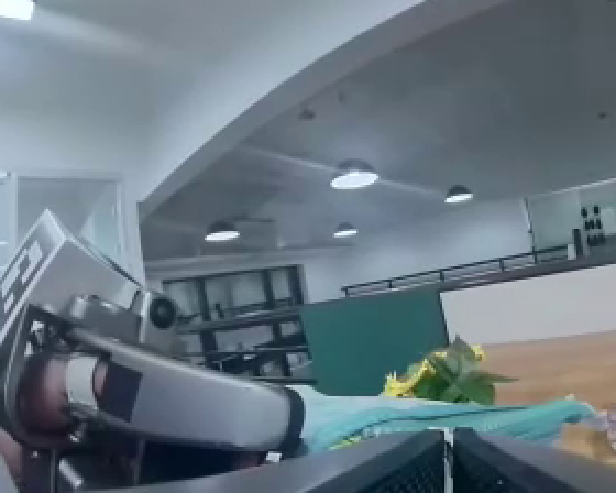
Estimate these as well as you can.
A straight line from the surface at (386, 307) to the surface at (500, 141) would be 4.01 metres long.
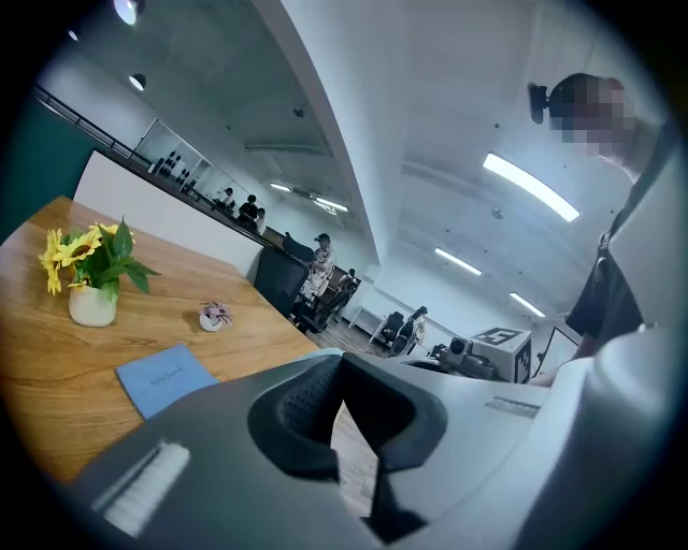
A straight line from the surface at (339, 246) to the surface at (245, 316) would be 4.72 metres long.
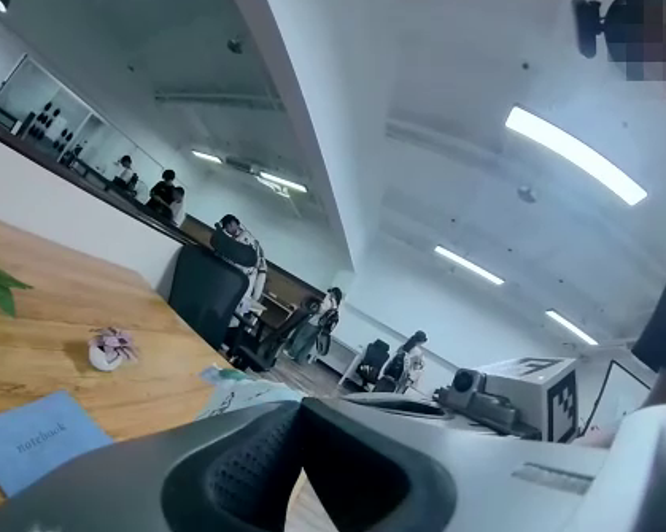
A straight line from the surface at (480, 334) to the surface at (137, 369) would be 5.36 metres long.
